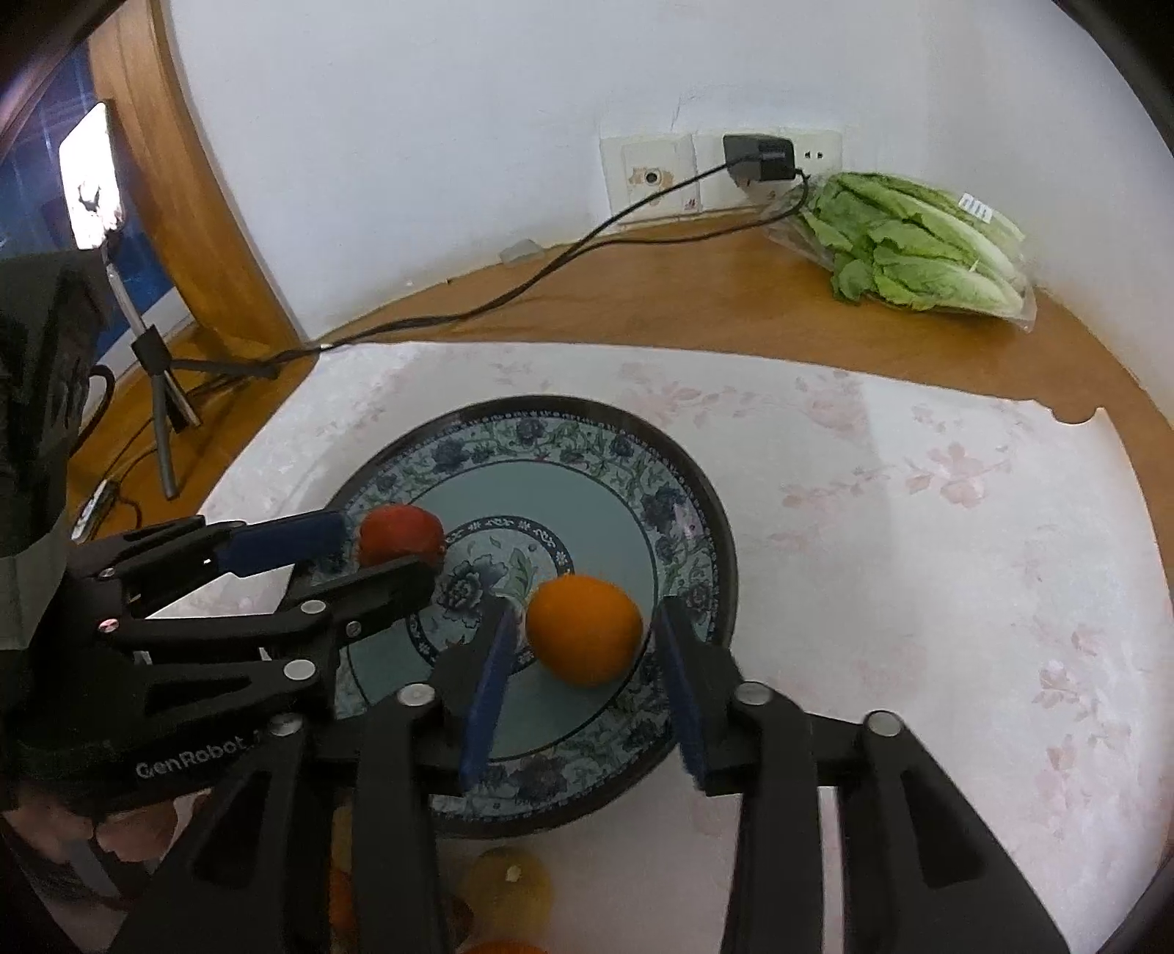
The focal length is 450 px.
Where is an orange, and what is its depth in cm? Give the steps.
Location: (585, 627)
Edges: (528, 605), (635, 653)
Size in pixels = √((635 - 528)² + (653 - 605)²) = 117 px
Real size ≈ 3.3 cm
Distance = focal length × real size / size in pixels = 450 × 3.3 / 117 = 12.7 cm
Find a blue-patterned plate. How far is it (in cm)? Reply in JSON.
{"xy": [540, 488], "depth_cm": 18.3}
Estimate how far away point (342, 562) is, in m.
0.173
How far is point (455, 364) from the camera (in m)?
0.272
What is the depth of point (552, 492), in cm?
18.1
